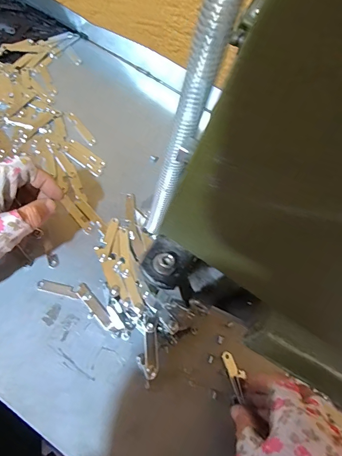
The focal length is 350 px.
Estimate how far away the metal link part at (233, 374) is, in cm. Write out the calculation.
Opposite edges: (224, 351), (243, 403)
Real size ≈ 5.1 cm
Size in the image = √((243 − 224)² + (403 − 351)²) = 55 px
Distance from the camera = focal length × real size ÷ size in the image = 350 × 5.1 ÷ 55 = 32.5 cm
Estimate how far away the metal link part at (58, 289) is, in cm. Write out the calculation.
Opposite edges: (37, 285), (78, 293)
Real size ≈ 4.2 cm
Size in the image = √((78 − 37)² + (293 − 285)²) = 42 px
Distance from the camera = focal length × real size ÷ size in the image = 350 × 4.2 ÷ 42 = 35.0 cm
